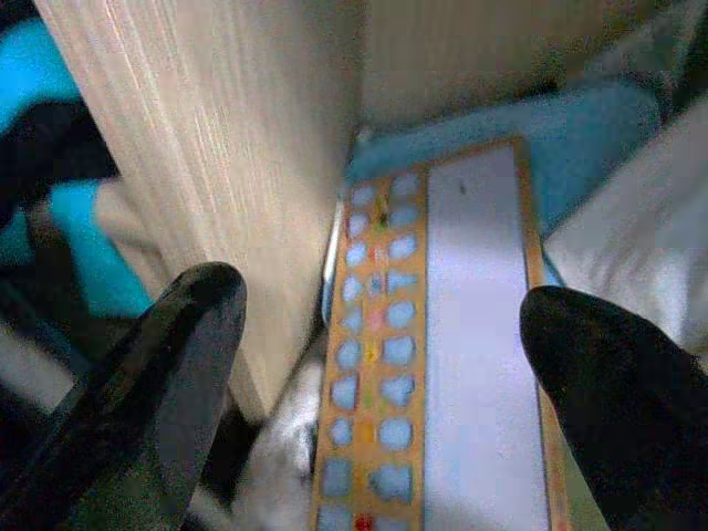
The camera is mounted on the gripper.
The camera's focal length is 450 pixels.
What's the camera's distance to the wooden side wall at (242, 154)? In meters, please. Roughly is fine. 0.24
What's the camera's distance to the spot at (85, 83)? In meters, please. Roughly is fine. 0.16
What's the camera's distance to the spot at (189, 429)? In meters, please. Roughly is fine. 0.07
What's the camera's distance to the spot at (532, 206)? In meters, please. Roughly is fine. 0.42
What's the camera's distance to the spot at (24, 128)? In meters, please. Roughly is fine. 0.22
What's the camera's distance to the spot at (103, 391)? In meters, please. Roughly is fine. 0.06
